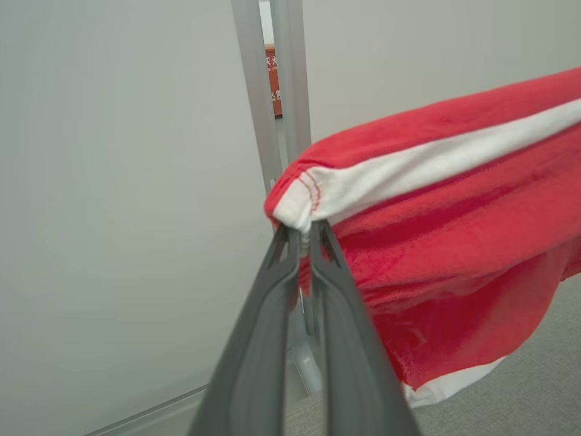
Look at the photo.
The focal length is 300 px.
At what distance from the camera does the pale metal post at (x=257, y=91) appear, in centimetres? about 37.4 cm
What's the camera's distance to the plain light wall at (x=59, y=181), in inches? about 14.0 in
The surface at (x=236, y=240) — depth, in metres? about 0.479 m
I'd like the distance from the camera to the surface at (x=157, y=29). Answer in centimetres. about 30.8 cm
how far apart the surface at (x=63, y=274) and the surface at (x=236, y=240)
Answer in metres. about 0.248 m
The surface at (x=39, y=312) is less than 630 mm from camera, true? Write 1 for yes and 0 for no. 1
